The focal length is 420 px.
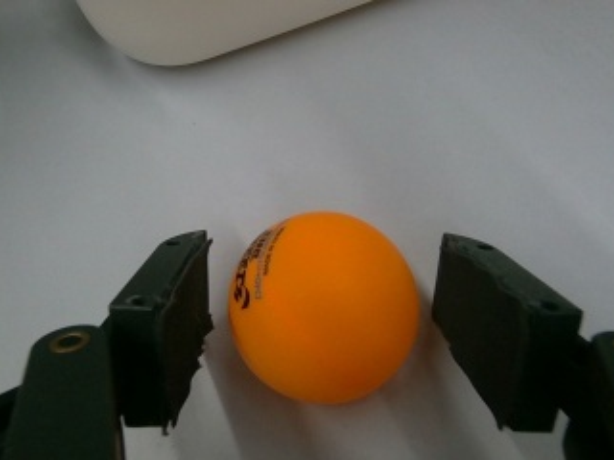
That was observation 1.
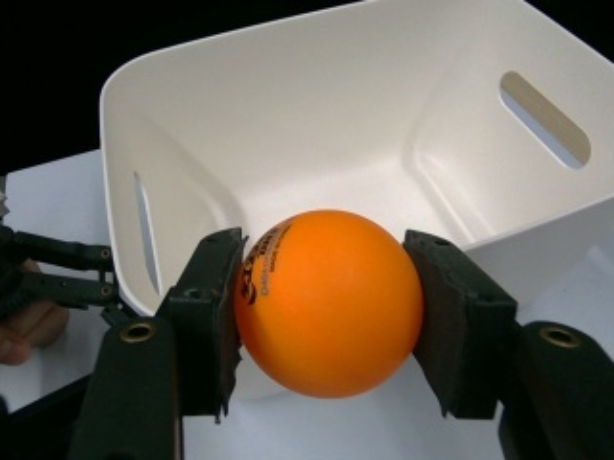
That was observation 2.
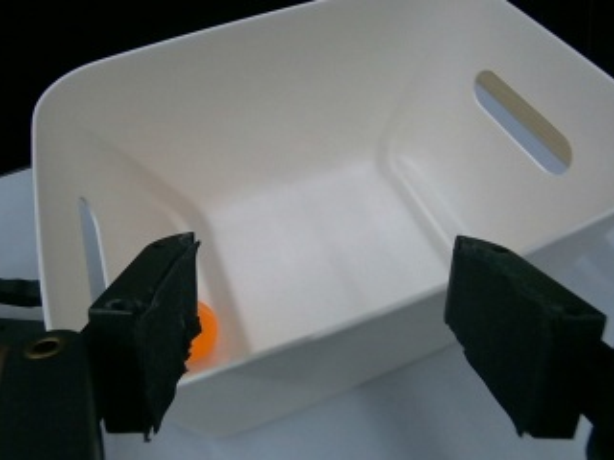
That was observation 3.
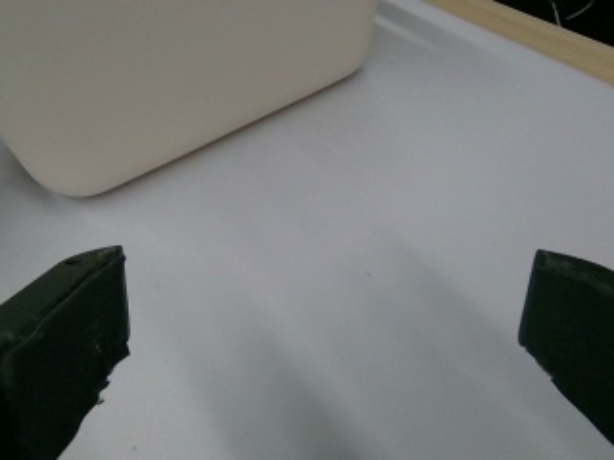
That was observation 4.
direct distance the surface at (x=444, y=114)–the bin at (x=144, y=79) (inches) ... 7.6
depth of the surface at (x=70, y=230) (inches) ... 8.9
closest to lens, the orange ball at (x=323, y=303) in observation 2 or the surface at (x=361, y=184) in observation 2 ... orange ball at (x=323, y=303) in observation 2
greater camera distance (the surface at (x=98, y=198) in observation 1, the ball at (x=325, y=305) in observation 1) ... surface at (x=98, y=198) in observation 1
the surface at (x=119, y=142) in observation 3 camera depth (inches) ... 9.8
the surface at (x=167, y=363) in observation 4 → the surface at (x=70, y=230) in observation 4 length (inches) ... 4.1
